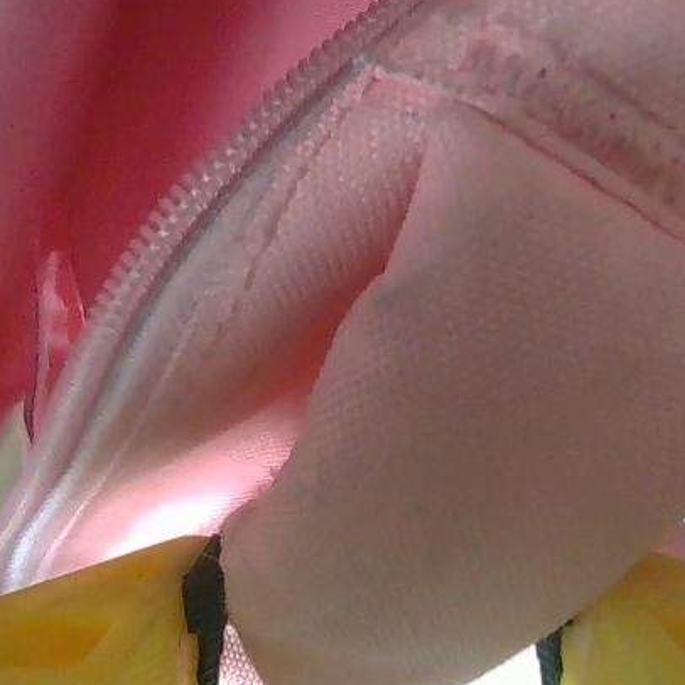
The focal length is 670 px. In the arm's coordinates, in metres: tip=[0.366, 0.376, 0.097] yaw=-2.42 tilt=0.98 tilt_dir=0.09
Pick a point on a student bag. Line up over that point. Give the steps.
Student bag: pixel (550, 247)
Spot straight below the gripper: (378, 566)
Offset right in the image: about 0.034 m
Offset up in the image: about 0.040 m
Image right, in the arm's axes = (cos(yaw), sin(yaw)) = (cos(-2.42), sin(-2.42)) = (-0.751, -0.661)
Image up, in the arm's axes = (-sin(yaw), cos(yaw)) = (0.661, -0.751)
Move = offset right * image right + offset up * image up = 0.034 * (-0.751, -0.661) + 0.040 * (0.661, -0.751) = (0.001, -0.053) m
New position = tip + move = (0.366, 0.376) + (0.001, -0.053) = (0.367, 0.323) m
Distance to move = sqrt(0.001^2 + (-0.053)^2) = 0.053 m
Already lined up (within 0.02 m)? 0.053 >= 0.02, so no
